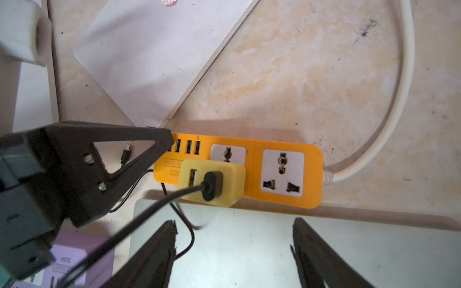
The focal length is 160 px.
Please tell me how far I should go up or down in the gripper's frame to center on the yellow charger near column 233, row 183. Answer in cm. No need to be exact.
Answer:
2 cm up
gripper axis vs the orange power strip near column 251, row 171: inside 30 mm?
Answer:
Yes
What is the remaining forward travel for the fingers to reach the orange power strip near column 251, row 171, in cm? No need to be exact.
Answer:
6 cm
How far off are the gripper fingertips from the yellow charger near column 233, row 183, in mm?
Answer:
27 mm
